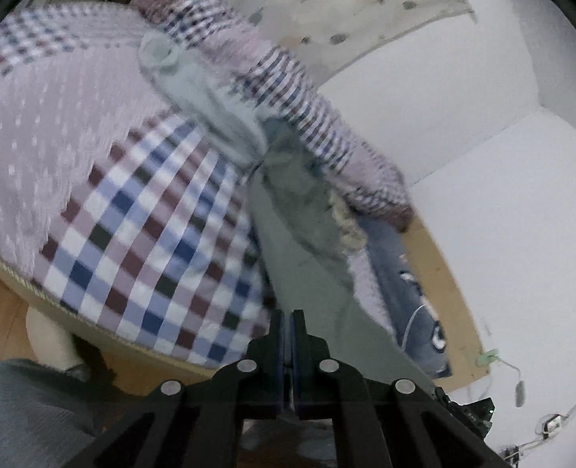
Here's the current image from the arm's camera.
How far is pixel <371, 158> from me, looking through this camera?
A) 17.4 cm B) 34.1 cm C) 130.3 cm D) 66.6 cm
Answer:
C)
Along the viewing direction, how far away is pixel <471, 252>?
A) 120.1 cm B) 177.2 cm
Answer:
A)
Between pixel <257, 151> and pixel <380, 172>, which is nearer the lens?
A) pixel <380, 172> B) pixel <257, 151>
Answer:
B)
Say the depth of pixel <266, 194>.
A) 48.9 cm B) 76.9 cm C) 120.9 cm
Answer:
A)
ok so pixel <385, 270> and pixel <112, 318>, which one is further away from the camera in this shot
A) pixel <112, 318> B) pixel <385, 270>
Answer:
B)
